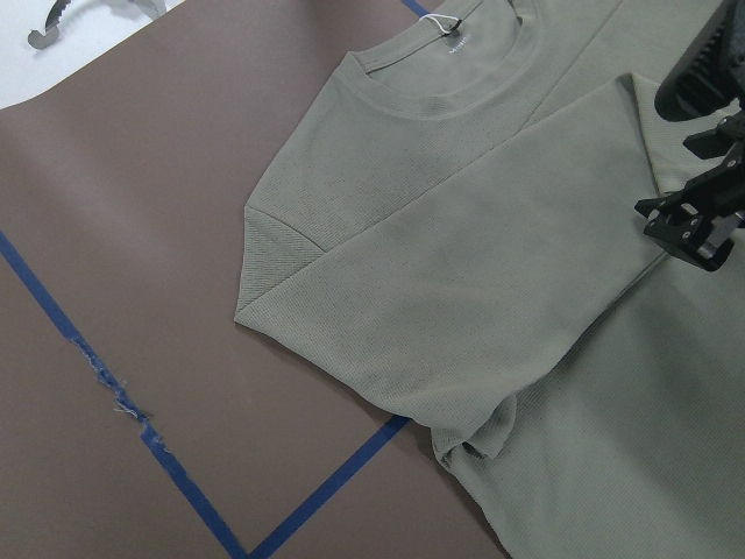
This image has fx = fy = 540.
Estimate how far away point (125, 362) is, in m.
0.385
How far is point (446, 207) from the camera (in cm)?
42.6
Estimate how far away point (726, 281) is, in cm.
40.9
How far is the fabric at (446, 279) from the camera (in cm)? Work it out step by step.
Real size ~ 34.5 cm
Edge pixels: (241, 281), (698, 278)
Size in pixels = sqrt((698 - 241)**2 + (281 - 278)**2) = 457 px
Distance = focal length * real size / size in pixels = 540 * 34.5 / 457 = 40.8 cm
